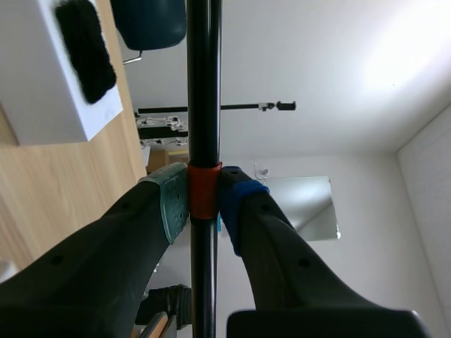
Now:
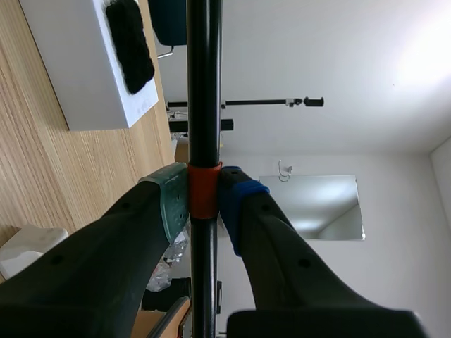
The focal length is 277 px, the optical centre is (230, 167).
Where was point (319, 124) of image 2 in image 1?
[292, 127]
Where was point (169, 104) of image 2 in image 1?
[140, 110]
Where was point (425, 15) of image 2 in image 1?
[386, 22]
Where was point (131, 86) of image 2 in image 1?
[89, 95]
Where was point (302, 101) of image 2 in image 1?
[275, 105]
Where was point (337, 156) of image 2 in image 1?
[310, 158]
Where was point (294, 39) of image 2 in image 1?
[265, 44]
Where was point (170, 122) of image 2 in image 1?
[142, 128]
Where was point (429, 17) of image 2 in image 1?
[390, 24]
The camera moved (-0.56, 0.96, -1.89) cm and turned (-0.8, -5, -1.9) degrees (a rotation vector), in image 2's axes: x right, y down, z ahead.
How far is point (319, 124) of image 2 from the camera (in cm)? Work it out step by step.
In image 1: (292, 127)
Lens distortion: small
With the camera's turn undone = (292, 127) rotated by (0.8, 5, 1.9) degrees = (320, 125)
Disparity in x = 320 - 319 = 1 px, too small to triangulate
Estimated depth ≈ 222.1 cm
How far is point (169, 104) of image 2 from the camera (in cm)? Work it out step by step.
In image 1: (140, 110)
Lens distortion: small
With the camera's turn undone = (140, 110) rotated by (0.8, 5, 1.9) degrees = (168, 105)
Disparity in x = 168 - 169 = -1 px, too small to triangulate
Estimated depth ≈ 121.2 cm
